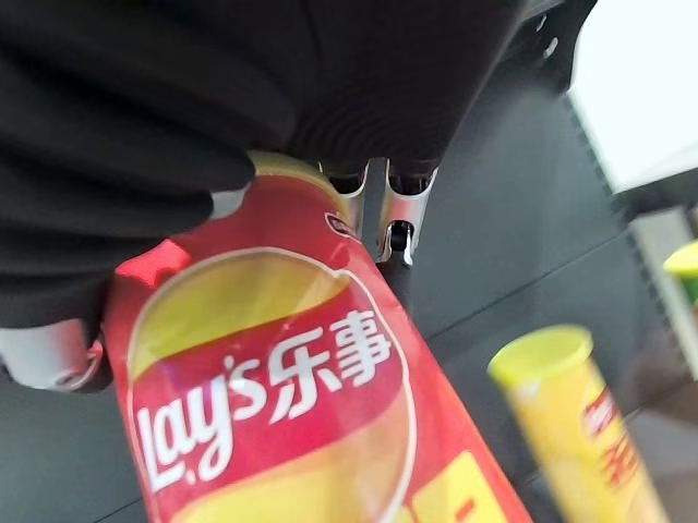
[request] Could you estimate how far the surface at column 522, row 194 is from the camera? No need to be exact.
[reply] ~16 inches
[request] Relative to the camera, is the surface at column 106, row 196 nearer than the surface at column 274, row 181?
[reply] Yes
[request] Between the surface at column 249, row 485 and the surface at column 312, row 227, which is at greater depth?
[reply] The surface at column 312, row 227
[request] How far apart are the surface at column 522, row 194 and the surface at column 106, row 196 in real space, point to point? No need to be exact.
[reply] ~18 inches
